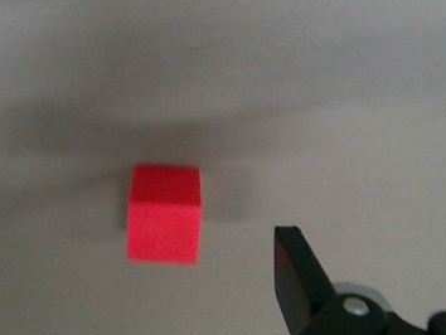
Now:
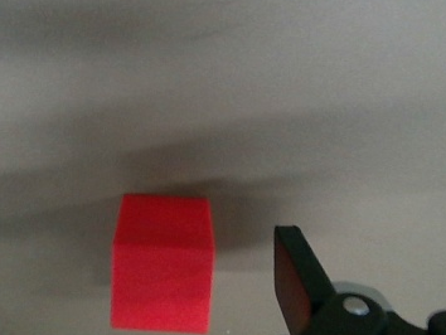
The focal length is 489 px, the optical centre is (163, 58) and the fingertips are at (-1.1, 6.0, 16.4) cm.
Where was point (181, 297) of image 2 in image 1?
[179, 240]
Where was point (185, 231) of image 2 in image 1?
[183, 192]
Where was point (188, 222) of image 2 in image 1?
[185, 185]
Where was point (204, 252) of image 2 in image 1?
[195, 207]
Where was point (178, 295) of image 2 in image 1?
[177, 239]
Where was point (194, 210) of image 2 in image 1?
[190, 176]
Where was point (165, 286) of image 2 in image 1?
[168, 233]
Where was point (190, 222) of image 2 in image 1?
[187, 185]
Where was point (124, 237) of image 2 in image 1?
[136, 197]
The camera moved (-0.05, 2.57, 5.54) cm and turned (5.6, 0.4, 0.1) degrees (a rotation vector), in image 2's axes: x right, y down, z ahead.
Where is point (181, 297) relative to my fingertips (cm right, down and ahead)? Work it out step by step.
Same point in image 1: (179, 240)
Lens distortion: small
Corrected for the turn = (179, 240) rotated by (-5.6, -0.4, -0.1) degrees = (177, 297)
Shift in x = 177 - 181 = -4 px, too small to triangulate
Depth by eye ≈ 16.7 cm
Right of the camera = (x - centre x) × depth / focal length = (181 - 163) × 16.7 / 489 = 0.6 cm
Down from the camera = (y - centre y) × depth / focal length = (297 - 58) × 16.7 / 489 = 8.2 cm
From the fingertips = (right, down, depth) - fingertips = (0.6, 8.2, 16.7) - (-1.1, 6.0, 16.4) = (1.7, 2.2, 0.3) cm
Between the fingers? no
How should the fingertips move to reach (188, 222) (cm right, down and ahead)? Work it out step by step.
Same point in image 1: (185, 185)
Lens distortion: small, but the parallax is too slight for a reliable depth
Depth by eye ≈ 17.8 cm
Right of the camera = (x - centre x) × depth / focal length = (188 - 163) × 17.8 / 489 = 0.9 cm
Down from the camera = (y - centre y) × depth / focal length = (222 - 58) × 17.8 / 489 = 6.0 cm
From the fingertips = (right, down, depth) - fingertips = (0.9, 6.0, 17.8) - (-1.1, 6.0, 16.4) = (2.0, 0.0, 1.4) cm
Between the fingers? maybe
